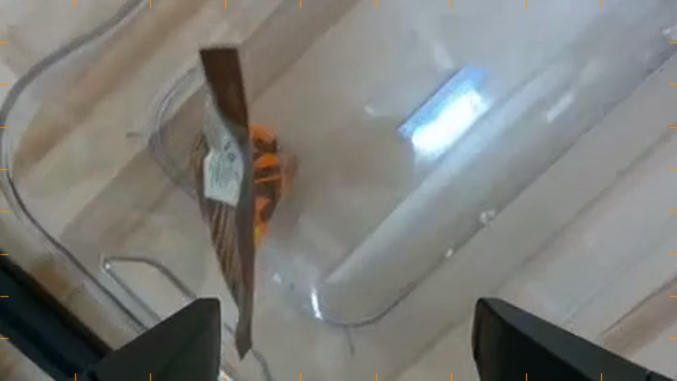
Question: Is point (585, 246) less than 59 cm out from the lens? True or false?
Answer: True.

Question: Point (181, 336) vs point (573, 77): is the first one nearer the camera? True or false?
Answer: True.

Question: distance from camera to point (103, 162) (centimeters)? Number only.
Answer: 25.2

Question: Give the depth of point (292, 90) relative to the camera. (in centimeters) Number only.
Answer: 25.4

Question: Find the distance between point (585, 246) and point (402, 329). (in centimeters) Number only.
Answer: 9.5

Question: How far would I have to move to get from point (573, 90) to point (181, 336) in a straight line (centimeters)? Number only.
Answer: 23.1

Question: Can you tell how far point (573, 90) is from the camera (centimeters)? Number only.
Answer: 26.4

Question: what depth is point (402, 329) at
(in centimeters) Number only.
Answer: 27.7

